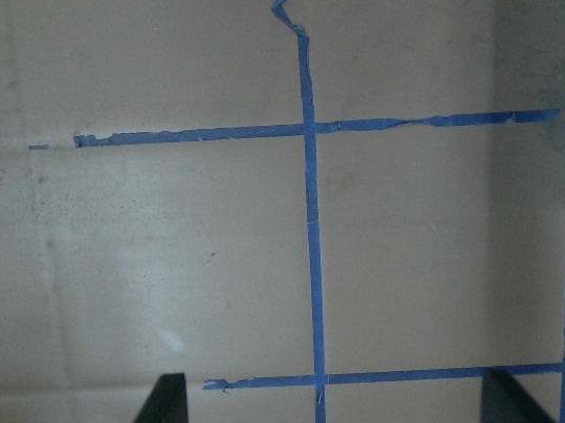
Tell me how far into the scene the spot at pixel <253, 246> sits, measured from the camera. Answer in a sentence.

That's 17.6 inches.

I want to know how far the spot at pixel <23, 174> is from the camera. Tell me briefly.

Looks like 17.4 inches.

For this image, determine the depth of the spot at pixel <482, 164>. Answer in a sentence.

Its depth is about 16.7 inches.

The spot at pixel <562, 91> is how far from the camera? Tell me briefly.

Depth: 16.2 inches.

Find the distance between the spot at pixel <77, 401> and the camera. Tell me briefly.

Maybe 19.0 inches.

Not the pixel distance, the real one: how far is the spot at pixel <562, 91> from the spot at pixel <23, 174>? Tell me briefly.

19.1 inches

